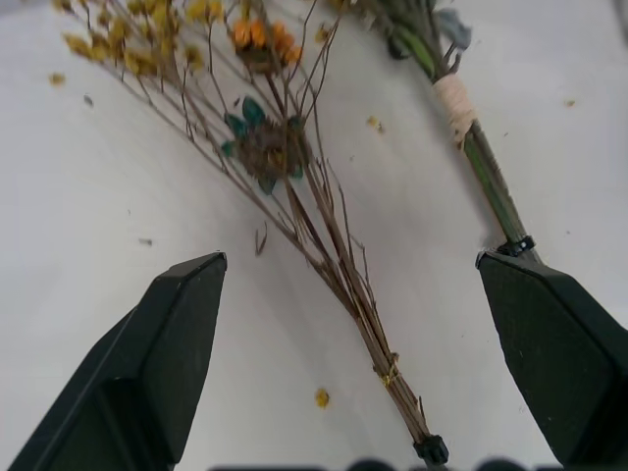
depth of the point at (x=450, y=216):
8.3 inches
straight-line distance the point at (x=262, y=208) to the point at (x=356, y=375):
3.8 inches
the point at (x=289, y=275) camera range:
7.8 inches
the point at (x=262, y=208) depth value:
8.1 inches
